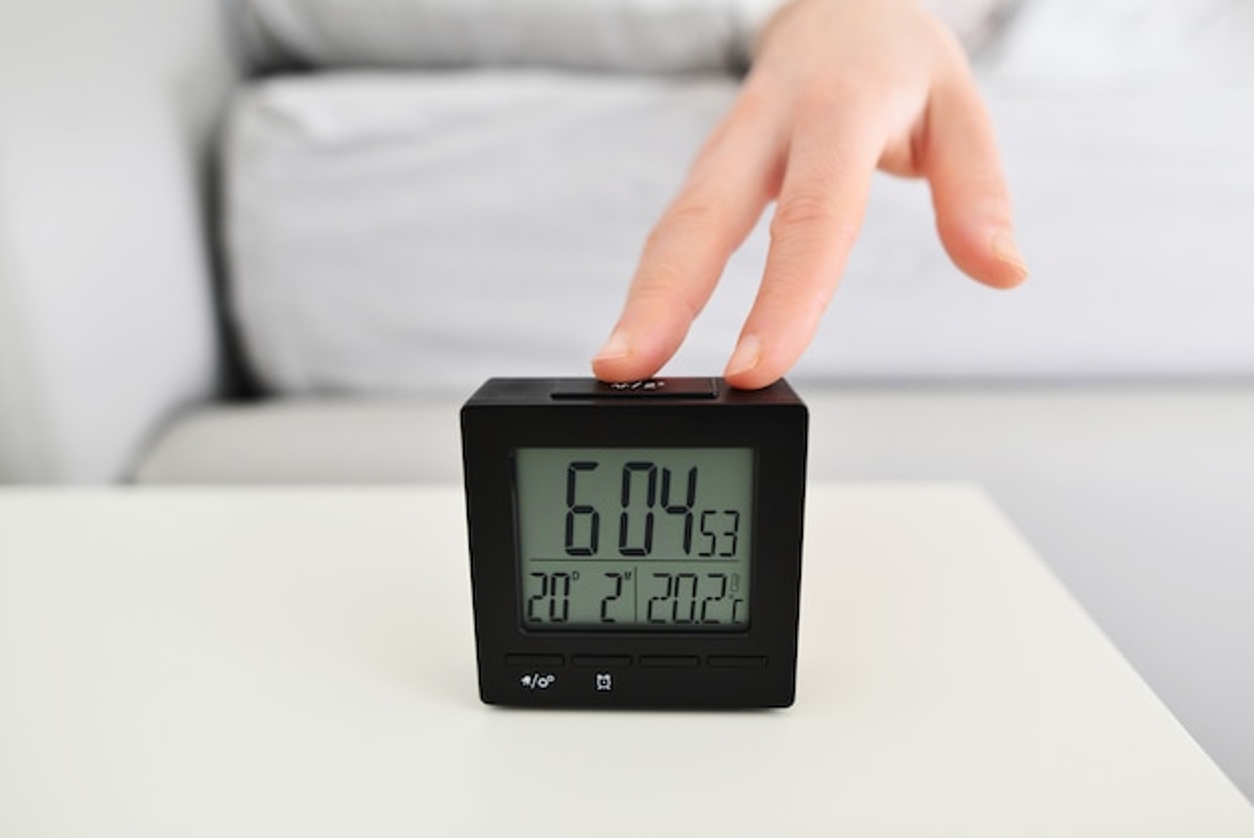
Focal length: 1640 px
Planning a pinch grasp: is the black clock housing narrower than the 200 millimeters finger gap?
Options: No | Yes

Yes

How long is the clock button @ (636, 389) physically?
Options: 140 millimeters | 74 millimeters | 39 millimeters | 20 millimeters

39 millimeters

